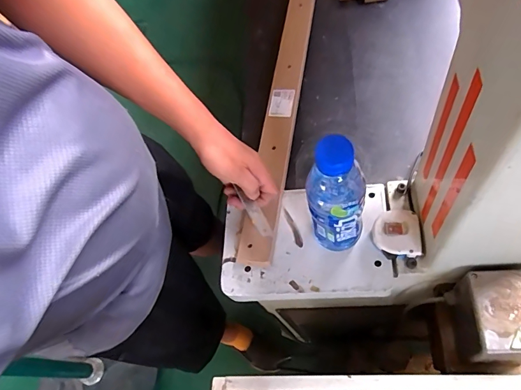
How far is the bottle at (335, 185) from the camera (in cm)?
47.4
